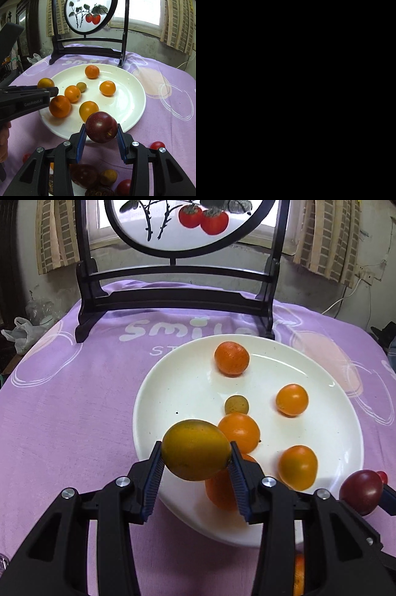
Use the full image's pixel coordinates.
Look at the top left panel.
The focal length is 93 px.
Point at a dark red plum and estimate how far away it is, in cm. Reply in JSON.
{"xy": [101, 126], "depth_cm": 9.6}
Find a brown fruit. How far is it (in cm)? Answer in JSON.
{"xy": [108, 176], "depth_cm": 10.2}
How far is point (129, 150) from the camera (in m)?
0.07
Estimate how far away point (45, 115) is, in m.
0.16
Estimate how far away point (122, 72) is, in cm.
26.6
